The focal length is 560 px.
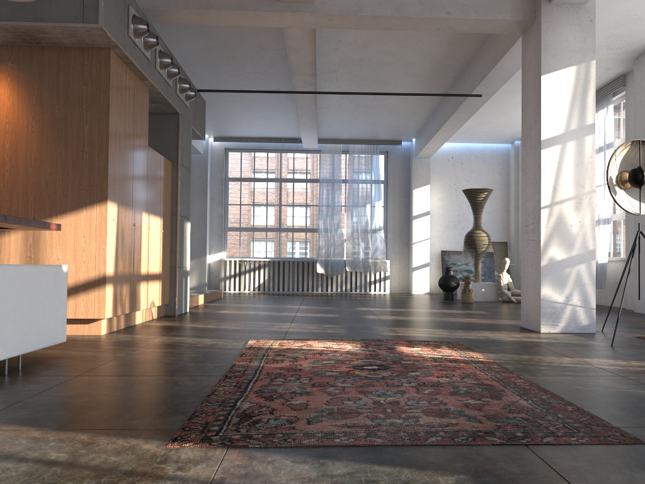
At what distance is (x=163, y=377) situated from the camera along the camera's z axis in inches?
129

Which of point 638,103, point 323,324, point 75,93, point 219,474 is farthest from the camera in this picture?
point 638,103

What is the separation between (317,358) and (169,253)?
4.16 meters

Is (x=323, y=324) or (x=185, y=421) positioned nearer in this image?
(x=185, y=421)

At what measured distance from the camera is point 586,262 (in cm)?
584

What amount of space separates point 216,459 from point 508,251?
45.4 feet

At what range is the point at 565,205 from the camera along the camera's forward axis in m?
5.85

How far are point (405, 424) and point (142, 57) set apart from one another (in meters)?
5.14

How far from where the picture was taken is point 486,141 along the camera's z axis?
14.5 metres

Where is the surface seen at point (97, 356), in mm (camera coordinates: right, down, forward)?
(-1794, 738, 4031)

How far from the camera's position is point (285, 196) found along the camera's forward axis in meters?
14.6

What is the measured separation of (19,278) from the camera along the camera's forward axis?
338cm

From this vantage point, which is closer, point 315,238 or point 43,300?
point 43,300

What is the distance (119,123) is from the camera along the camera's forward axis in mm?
5513

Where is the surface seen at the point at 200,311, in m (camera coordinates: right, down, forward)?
(-2.14, 0.83, 8.20)

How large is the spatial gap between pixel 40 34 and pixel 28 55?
1.17 feet

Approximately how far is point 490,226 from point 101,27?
38.5 ft

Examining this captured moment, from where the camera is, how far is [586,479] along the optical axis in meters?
1.75

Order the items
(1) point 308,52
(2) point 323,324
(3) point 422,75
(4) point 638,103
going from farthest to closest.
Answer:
(3) point 422,75
(4) point 638,103
(1) point 308,52
(2) point 323,324

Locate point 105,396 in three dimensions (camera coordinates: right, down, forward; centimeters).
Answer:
(-121, 71, 279)

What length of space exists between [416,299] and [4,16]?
8716 mm

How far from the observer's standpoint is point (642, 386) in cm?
317

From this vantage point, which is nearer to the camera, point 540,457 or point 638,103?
point 540,457
